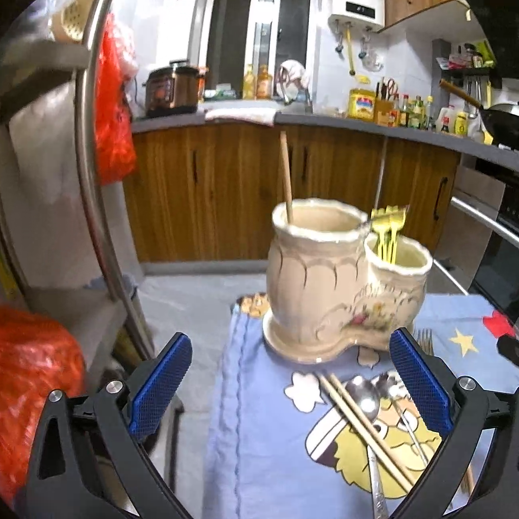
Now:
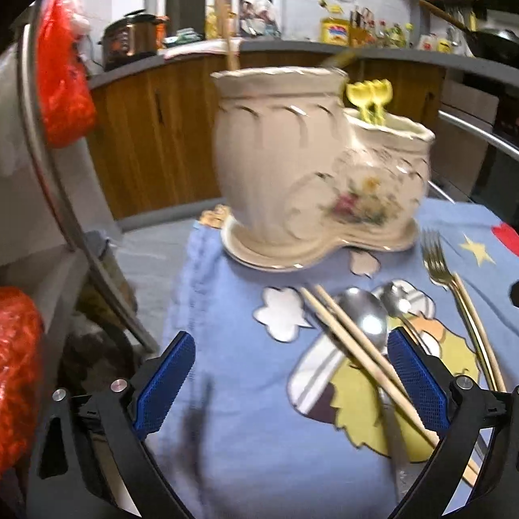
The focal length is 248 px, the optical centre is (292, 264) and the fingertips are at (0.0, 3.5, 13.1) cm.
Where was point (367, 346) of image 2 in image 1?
[363, 418]
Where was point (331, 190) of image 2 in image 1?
[350, 313]
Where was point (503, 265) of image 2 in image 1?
[485, 354]
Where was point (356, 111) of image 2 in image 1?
[375, 236]
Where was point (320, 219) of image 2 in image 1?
[340, 329]
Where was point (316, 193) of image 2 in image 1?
[339, 316]
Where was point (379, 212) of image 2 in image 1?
[382, 324]
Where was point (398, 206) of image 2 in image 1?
[397, 321]
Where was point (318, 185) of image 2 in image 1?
[341, 312]
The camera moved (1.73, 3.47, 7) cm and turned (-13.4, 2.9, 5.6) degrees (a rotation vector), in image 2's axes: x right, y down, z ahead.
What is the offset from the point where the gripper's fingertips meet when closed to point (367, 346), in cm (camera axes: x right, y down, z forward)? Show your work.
Match in image 1: (363, 418)
Lens distortion: too large to triangulate
Depth by eye: about 14.6 cm
Right of the camera: about 4.8 cm
Down from the camera: about 5.2 cm
From the fingertips = (right, down, depth) - fingertips = (4.8, 5.2, 14.6) - (0.0, 3.5, 13.1) = (4.8, 1.7, 1.5) cm
Between the fingers? no
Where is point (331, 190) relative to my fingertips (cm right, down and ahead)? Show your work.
Match in image 1: (350, 313)
Lens distortion: too large to triangulate
Depth by eye: about 14.8 cm
Right of the camera: about 2.4 cm
Down from the camera: about -4.6 cm
From the fingertips = (right, down, depth) - fingertips = (2.4, -4.6, 14.8) - (0.0, 3.5, 13.1) = (2.4, -8.1, 1.7) cm
Between the fingers? no
